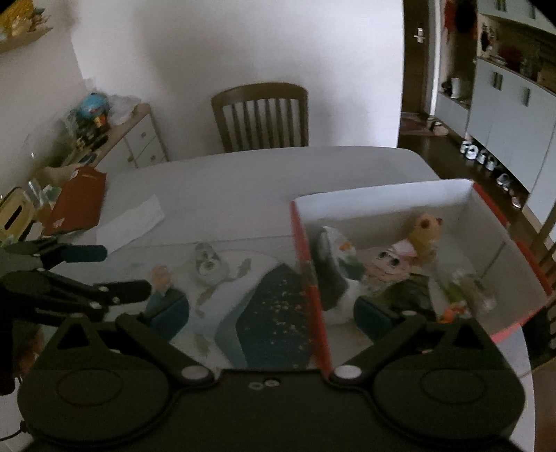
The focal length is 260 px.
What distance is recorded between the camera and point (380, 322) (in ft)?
0.31

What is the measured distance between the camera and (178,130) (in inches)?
48.53

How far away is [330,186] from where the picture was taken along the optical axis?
48.8 cm

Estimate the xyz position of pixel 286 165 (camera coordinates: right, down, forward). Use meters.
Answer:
(0.031, -0.159, 0.556)

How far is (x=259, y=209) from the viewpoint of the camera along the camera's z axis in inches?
18.28

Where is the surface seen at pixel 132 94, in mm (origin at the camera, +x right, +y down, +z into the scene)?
(-729, -746, 1050)

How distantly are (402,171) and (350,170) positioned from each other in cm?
11.7

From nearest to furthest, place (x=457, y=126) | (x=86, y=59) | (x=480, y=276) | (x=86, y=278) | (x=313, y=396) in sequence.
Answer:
1. (x=313, y=396)
2. (x=480, y=276)
3. (x=86, y=278)
4. (x=86, y=59)
5. (x=457, y=126)

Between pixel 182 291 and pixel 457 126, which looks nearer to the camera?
pixel 182 291

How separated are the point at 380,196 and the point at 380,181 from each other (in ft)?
0.67

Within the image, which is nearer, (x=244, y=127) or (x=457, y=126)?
(x=244, y=127)

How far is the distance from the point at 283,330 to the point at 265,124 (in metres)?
1.12

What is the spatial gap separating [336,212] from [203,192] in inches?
12.48

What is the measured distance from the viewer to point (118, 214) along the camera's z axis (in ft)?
1.72

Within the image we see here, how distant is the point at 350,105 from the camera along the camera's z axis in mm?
1138

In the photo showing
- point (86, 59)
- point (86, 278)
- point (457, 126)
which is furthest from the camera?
point (457, 126)

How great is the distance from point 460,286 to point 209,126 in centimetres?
129.0

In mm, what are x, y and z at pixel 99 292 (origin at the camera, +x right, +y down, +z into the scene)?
(-120, 38, 148)

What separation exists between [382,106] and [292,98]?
487mm

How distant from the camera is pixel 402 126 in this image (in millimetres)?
2307

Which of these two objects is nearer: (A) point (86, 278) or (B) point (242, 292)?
(B) point (242, 292)

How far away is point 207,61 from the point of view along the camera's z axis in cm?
97.6

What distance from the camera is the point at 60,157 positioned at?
0.76 meters
